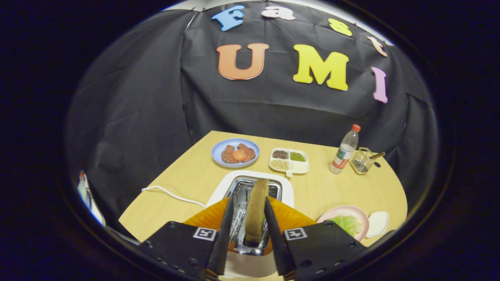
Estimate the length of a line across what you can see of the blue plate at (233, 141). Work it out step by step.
Real size ~ 20.0 cm
Opposite edges: (211, 153), (259, 153)
Size in the image = 259 - 211 = 48 px
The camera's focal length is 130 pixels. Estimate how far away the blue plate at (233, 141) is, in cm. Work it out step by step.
Distance from the camera = focal length * real size / size in the image = 130 * 20.0 / 48 = 54.2 cm
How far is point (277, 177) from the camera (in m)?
0.203
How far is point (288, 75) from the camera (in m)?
0.609
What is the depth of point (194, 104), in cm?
77.2
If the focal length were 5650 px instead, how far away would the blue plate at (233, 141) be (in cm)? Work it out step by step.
Distance from the camera = focal length * real size / size in the image = 5650 * 20.0 / 48 = 2354.2 cm
